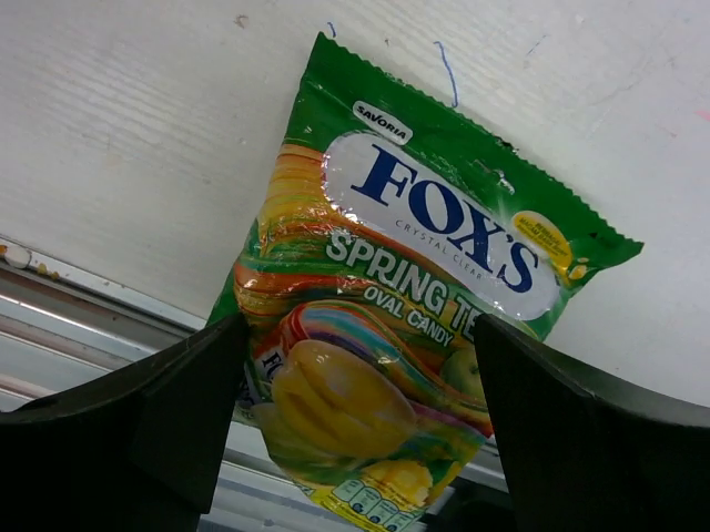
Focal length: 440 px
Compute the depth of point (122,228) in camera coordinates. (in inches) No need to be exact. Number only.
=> 7
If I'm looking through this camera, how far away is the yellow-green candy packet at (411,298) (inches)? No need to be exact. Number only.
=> 5
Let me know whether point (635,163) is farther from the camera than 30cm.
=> no
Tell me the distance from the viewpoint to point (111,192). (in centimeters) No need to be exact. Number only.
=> 17
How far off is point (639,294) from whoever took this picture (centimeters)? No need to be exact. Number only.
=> 20
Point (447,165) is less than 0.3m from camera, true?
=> yes
